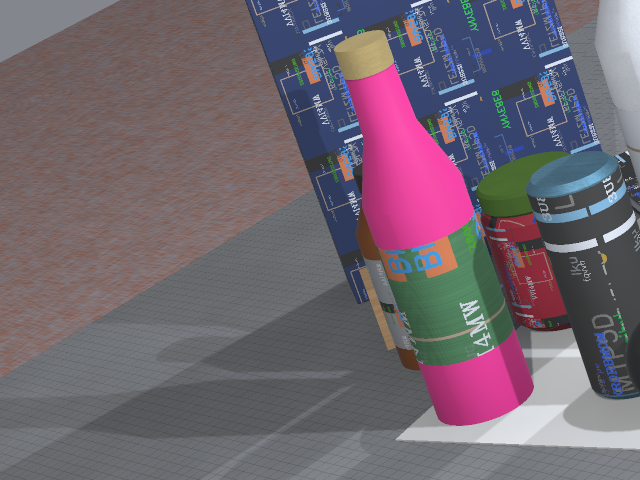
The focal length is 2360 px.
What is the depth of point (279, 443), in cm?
143.8
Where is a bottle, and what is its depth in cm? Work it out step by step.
Position in the image: (432, 248)
Opposite edges: (358, 35), (490, 419)
Size in the image = √((490 - 358)² + (419 - 35)²) = 406 px
Physical size ≈ 23.5 cm
Depth = focal length × physical size / size in the image = 2360 × 23.5 / 406 = 136.6 cm
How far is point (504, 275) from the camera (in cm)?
145.0
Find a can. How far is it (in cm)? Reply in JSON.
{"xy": [592, 259], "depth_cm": 129.5}
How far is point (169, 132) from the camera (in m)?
5.057
